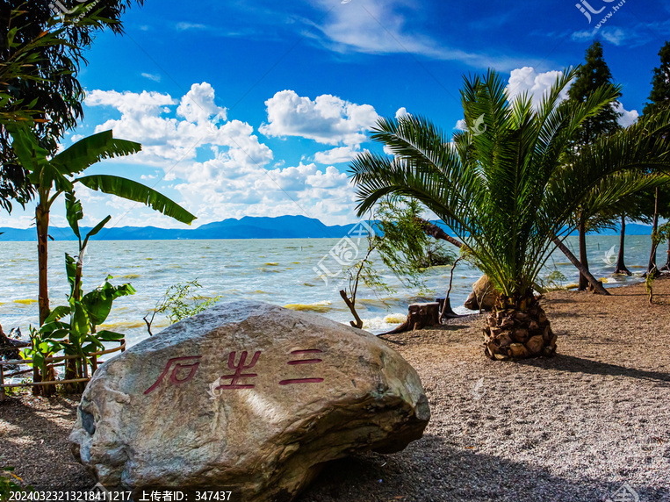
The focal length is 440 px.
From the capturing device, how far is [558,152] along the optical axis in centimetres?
618

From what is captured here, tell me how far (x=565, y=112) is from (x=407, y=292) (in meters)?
12.8

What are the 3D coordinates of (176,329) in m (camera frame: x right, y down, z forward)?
(-1.20, 0.60, 3.39)

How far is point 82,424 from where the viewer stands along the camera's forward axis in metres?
2.96

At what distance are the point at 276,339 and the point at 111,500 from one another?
4.49 ft

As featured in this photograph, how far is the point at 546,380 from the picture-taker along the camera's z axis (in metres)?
5.75

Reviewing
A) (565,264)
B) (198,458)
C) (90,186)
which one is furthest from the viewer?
(565,264)

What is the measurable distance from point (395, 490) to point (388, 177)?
4510mm

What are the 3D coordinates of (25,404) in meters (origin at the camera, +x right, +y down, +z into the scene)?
(-3.94, 1.96, 5.73)

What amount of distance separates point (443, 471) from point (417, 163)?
180 inches

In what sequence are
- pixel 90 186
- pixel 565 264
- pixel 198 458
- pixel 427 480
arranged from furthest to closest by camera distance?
pixel 565 264 → pixel 90 186 → pixel 427 480 → pixel 198 458

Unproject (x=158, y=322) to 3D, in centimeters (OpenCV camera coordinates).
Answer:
(-564, 230, 1430)

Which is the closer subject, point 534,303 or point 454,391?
point 454,391

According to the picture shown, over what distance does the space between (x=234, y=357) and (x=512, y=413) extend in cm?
321

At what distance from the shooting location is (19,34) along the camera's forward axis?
7075 mm

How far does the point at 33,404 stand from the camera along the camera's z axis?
18.8 feet

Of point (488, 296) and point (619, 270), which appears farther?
point (619, 270)

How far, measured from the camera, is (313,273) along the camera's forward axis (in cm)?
2948

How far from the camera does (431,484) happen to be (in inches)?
127

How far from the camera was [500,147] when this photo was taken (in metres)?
6.09

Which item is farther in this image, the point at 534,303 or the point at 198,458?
the point at 534,303

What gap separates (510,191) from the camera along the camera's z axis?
623cm

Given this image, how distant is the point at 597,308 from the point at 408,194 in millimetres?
7608
